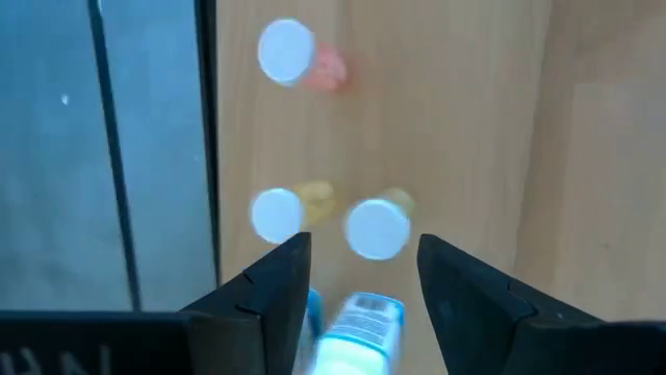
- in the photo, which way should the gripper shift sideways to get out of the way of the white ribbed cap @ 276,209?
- Right
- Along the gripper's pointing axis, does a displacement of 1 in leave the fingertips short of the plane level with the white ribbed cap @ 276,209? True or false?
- True
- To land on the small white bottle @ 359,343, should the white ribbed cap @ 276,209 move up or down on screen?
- Down
